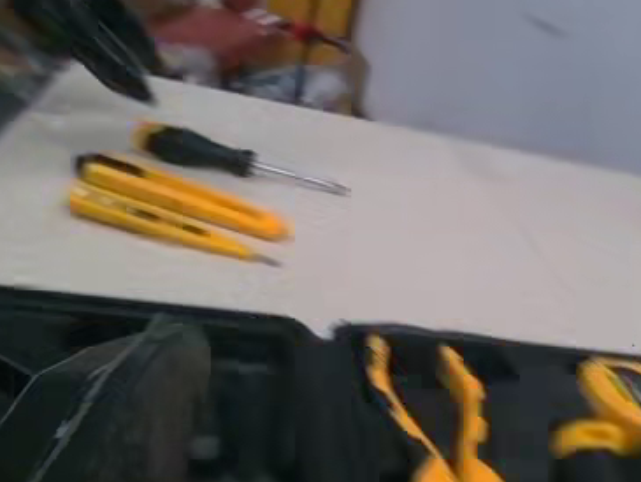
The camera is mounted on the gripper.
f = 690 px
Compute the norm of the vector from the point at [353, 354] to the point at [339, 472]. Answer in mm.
74 mm
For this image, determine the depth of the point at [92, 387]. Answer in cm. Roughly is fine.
7 cm
